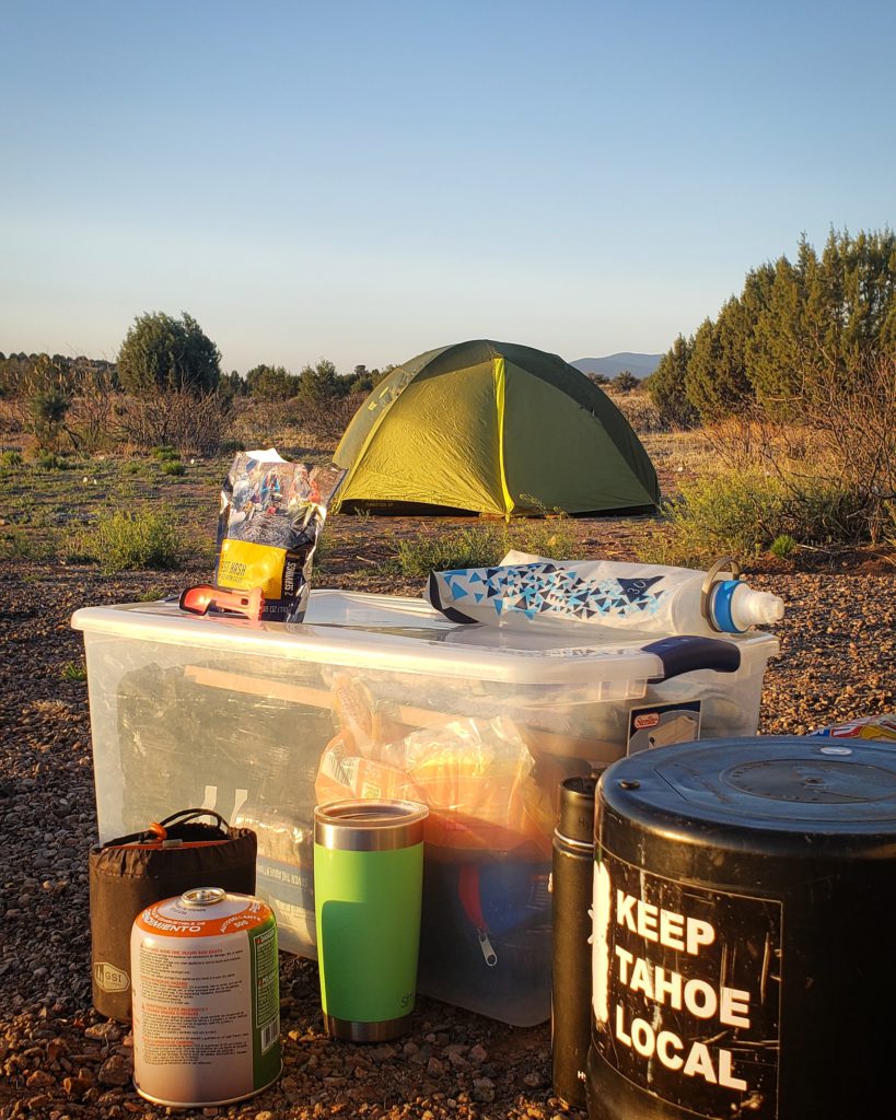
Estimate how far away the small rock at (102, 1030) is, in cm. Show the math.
Edge pixels: (84, 1032), (125, 1032)
Actual size ~ 8.1 cm
Size in pixels = 125 - 84 = 41 px
Focal length ~ 1130 px
Distance = focal length * actual size / size in pixels = 1130 * 8.1 / 41 = 223.2 cm
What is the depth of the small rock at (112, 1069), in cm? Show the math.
Edge pixels: (98, 1070), (132, 1070)
Actual size ~ 6.2 cm
Size in pixels = 132 - 98 = 34 px
Distance = focal length * actual size / size in pixels = 1130 * 6.2 / 34 = 206.1 cm
